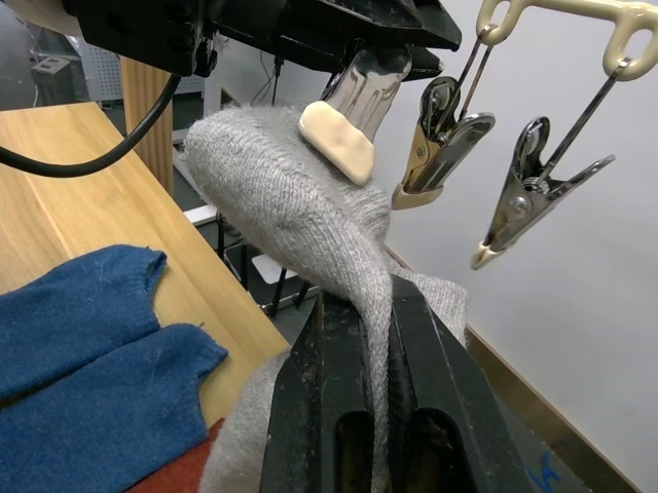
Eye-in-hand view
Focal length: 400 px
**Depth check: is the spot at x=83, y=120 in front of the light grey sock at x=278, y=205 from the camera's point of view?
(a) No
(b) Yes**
(a)

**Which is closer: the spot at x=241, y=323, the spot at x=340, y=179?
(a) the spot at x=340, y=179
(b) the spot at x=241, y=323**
(a)

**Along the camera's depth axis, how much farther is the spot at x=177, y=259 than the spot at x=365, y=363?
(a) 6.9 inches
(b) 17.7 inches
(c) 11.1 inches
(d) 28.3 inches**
(c)

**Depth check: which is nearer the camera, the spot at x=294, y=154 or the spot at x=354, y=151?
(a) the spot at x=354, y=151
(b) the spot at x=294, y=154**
(b)

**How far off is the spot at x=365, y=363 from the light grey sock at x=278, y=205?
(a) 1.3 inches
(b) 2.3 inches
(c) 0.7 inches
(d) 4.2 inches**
(a)

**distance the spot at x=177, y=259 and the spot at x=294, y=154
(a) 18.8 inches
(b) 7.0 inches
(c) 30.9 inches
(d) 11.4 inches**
(d)

